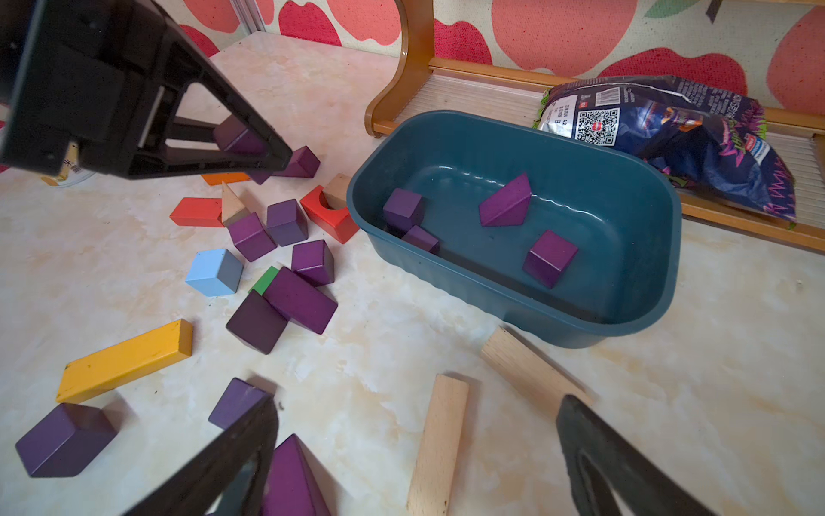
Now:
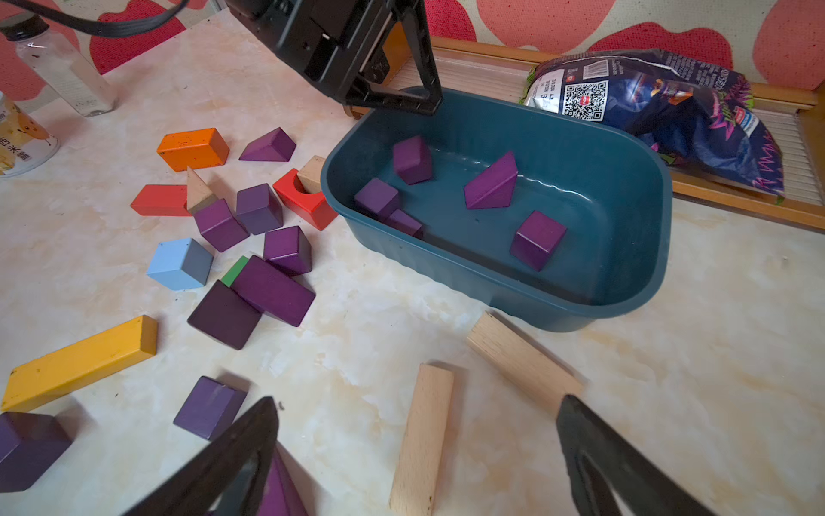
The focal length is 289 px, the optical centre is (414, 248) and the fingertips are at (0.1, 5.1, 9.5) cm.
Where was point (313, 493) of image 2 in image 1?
[335, 493]
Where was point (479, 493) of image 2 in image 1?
[492, 501]
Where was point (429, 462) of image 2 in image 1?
[445, 468]
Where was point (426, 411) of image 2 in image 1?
[442, 419]
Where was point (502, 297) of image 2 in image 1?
[515, 312]
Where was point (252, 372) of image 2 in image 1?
[278, 375]
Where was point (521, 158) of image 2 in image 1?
[535, 178]
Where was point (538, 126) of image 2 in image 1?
[550, 149]
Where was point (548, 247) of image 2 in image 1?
[560, 266]
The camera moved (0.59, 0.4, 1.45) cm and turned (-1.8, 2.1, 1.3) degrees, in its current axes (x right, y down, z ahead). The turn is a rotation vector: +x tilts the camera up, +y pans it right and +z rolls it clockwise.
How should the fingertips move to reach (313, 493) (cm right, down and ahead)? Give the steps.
In image 1: (335, 493)
Lens distortion: small, but non-square pixels can throw off triangulation
Estimated depth ≈ 17.7 cm
Right of the camera ≈ -6.2 cm
Down from the camera ≈ 14.0 cm
From the fingertips = (right, down, depth) − fingertips = (-6.2, 14.0, 17.7) − (0.1, 5.1, 9.5) = (-6.3, 8.9, 8.2) cm
Would the fingertips close on that exact spot? no
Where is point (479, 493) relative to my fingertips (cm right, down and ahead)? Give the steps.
In image 1: (492, 501)
Lens distortion: small, but non-square pixels can throw off triangulation
Estimated depth ≈ 17.1 cm
Right of the camera ≈ 3.8 cm
Down from the camera ≈ 13.6 cm
From the fingertips = (right, down, depth) − fingertips = (3.8, 13.6, 17.1) − (0.1, 5.1, 9.5) = (3.7, 8.5, 7.6) cm
Would the fingertips close on that exact spot? no
